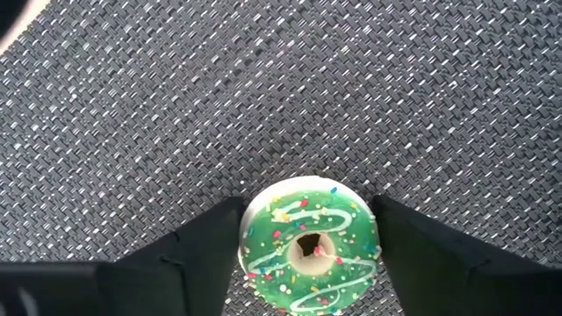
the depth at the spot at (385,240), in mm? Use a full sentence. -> From the lens, the spot at (385,240) is about 93 mm away.
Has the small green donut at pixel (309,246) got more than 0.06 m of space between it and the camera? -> yes
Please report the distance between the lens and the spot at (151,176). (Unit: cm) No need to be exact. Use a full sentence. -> In camera coordinates, the spot at (151,176) has a depth of 11 cm.
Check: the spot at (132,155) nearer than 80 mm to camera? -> no
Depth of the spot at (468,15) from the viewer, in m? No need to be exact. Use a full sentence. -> Looking through the camera, the spot at (468,15) is about 0.09 m away.
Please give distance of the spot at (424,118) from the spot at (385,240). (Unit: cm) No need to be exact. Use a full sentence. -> A string stretched from the spot at (424,118) to the spot at (385,240) would measure 4 cm.
